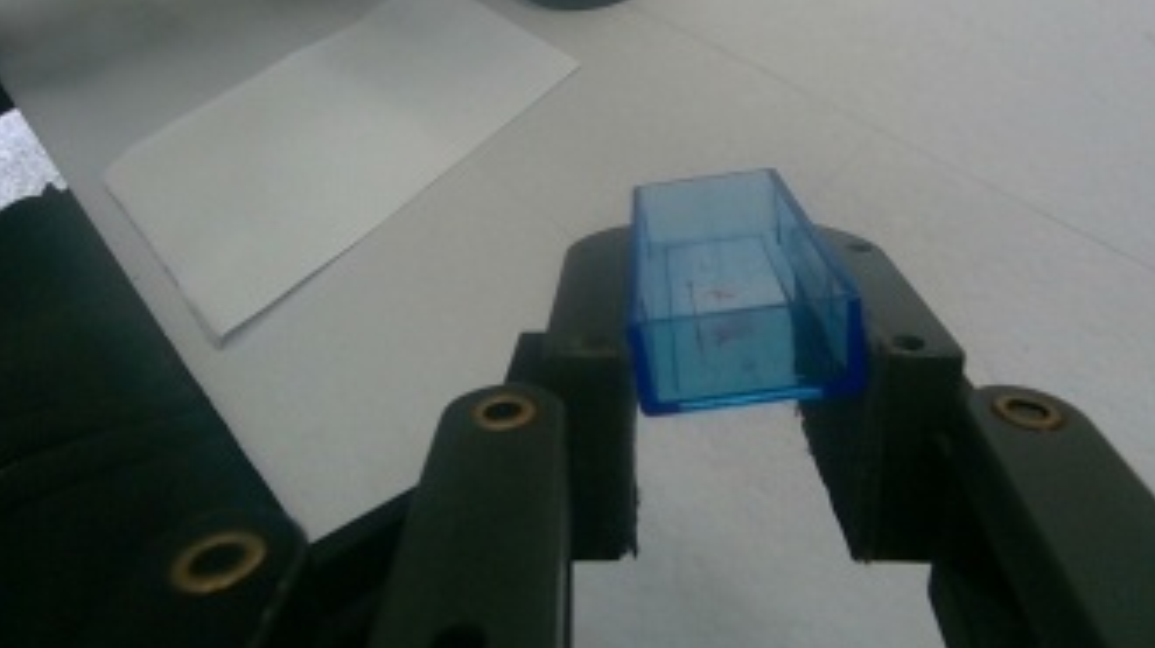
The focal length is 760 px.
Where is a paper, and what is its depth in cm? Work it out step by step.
Location: (250, 190)
Edges: (160, 255), (502, 17)
Size in the image = sqrt((502 - 160)**2 + (255 - 17)**2) = 417 px
Physical size ~ 15.1 cm
Depth = focal length * physical size / size in the image = 760 * 15.1 / 417 = 27.5 cm
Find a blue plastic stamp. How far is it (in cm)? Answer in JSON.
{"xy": [747, 327], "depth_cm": 8.2}
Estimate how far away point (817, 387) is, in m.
0.079
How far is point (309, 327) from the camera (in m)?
0.231
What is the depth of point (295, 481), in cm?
20.2
